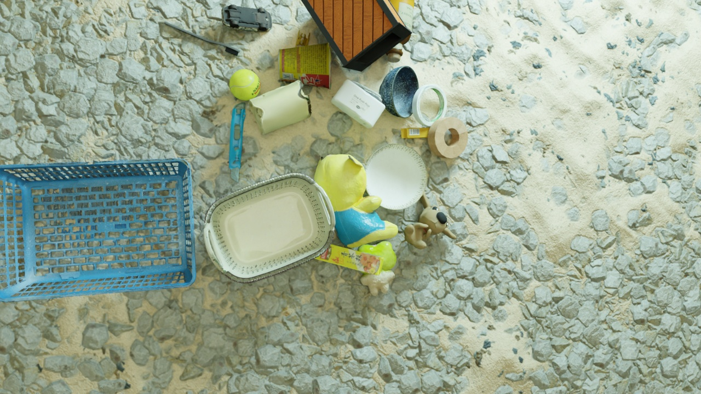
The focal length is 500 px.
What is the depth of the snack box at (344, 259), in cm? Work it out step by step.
Edge pixels: (320, 254), (380, 271)
Actual size ~ 13.5 cm
Size in the image = sqrt((380 - 320)**2 + (271 - 254)**2) = 62 px
Depth = focal length * actual size / size in the image = 500 * 13.5 / 62 = 108.9 cm
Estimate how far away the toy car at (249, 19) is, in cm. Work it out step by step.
Edge pixels: (222, 15), (271, 21)
Actual size ~ 10.9 cm
Size in the image = sqrt((271 - 222)**2 + (21 - 15)**2) = 49 px
Depth = focal length * actual size / size in the image = 500 * 10.9 / 49 = 111.2 cm
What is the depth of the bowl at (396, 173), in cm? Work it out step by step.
Edge pixels: (396, 144), (396, 210)
Actual size ~ 14.8 cm
Size in the image = 210 - 144 = 66 px
Depth = focal length * actual size / size in the image = 500 * 14.8 / 66 = 112.1 cm
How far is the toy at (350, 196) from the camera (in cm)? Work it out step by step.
Edge pixels: (328, 154), (372, 242)
Actual size ~ 20.8 cm
Size in the image = sqrt((372 - 328)**2 + (242 - 154)**2) = 98 px
Depth = focal length * actual size / size in the image = 500 * 20.8 / 98 = 106.1 cm
